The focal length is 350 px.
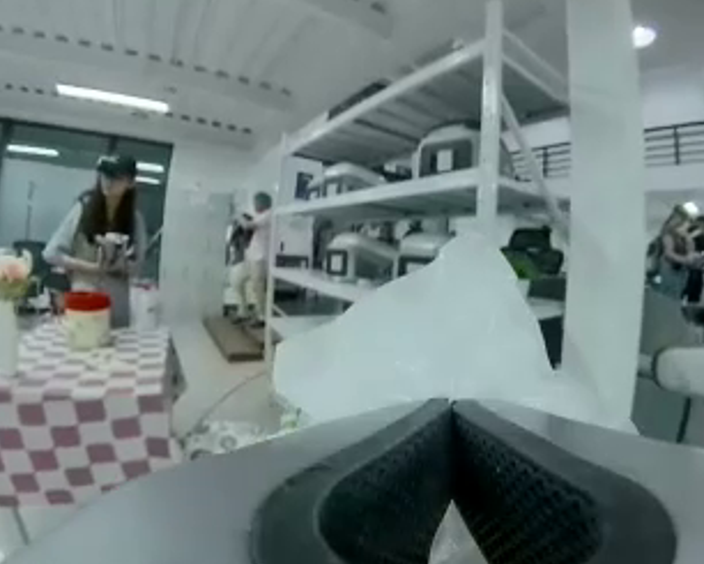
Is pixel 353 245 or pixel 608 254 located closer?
pixel 608 254

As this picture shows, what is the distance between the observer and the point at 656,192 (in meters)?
4.616

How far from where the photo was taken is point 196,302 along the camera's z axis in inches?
199.61

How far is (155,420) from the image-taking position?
3.227 ft

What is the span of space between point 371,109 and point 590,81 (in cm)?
94.7

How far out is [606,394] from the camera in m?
0.985

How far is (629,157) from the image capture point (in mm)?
898

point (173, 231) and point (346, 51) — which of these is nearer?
point (346, 51)

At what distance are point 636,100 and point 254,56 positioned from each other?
3.267 meters

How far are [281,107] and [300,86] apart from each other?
416mm

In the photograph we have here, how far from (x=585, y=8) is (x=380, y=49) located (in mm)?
1800

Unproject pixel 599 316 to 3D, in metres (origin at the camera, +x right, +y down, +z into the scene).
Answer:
(0.830, 0.146, 1.000)

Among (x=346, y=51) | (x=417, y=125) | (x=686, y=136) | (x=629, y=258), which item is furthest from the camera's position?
(x=686, y=136)

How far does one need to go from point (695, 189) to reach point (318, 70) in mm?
6357

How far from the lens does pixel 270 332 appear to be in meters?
2.648

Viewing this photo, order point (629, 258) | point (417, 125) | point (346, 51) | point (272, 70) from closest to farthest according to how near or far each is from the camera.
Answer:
point (629, 258), point (417, 125), point (346, 51), point (272, 70)

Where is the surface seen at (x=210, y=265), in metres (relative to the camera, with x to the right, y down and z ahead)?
(-2.059, -0.200, 5.117)

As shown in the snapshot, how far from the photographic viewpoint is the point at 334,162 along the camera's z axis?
2.631 m

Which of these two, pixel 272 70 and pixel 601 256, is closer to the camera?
pixel 601 256

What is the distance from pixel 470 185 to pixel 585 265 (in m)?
0.535

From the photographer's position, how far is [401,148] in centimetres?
209.4

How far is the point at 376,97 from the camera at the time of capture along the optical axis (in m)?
1.403

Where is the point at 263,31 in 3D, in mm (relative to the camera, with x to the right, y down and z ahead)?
(-852, -2051, 2528)
